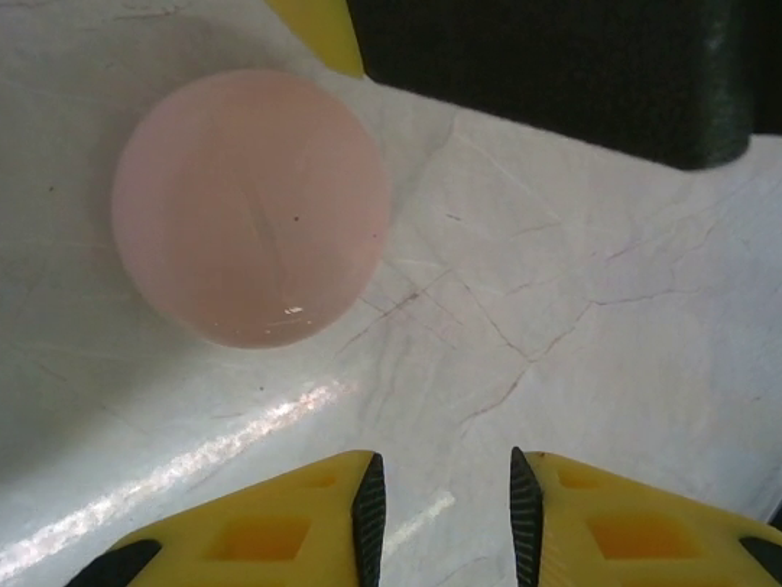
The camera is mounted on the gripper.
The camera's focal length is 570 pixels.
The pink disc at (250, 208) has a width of 6 centimetres.
